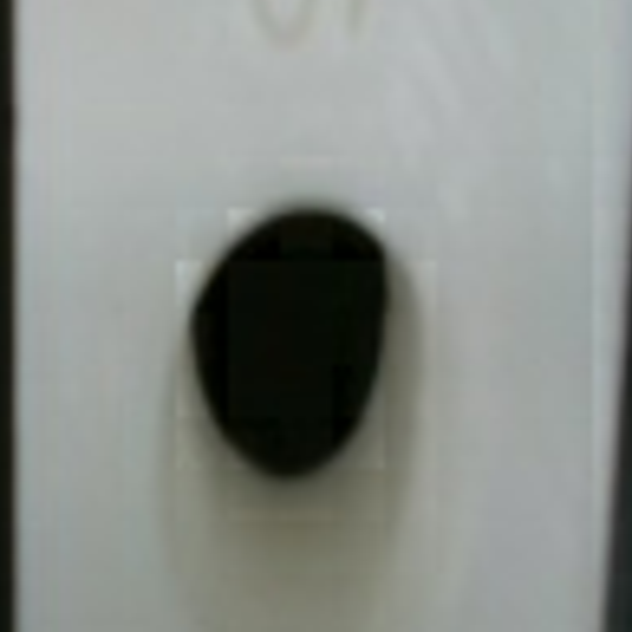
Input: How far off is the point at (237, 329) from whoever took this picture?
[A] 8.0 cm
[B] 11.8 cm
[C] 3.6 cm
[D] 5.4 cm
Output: [A]
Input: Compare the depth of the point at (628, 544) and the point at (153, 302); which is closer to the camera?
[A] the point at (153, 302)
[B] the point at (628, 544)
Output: [A]
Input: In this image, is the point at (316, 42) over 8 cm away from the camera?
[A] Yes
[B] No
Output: [B]
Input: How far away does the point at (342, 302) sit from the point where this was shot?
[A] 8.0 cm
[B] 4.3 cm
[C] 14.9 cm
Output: [A]
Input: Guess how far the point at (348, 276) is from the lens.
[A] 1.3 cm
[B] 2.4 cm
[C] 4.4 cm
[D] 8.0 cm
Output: [D]
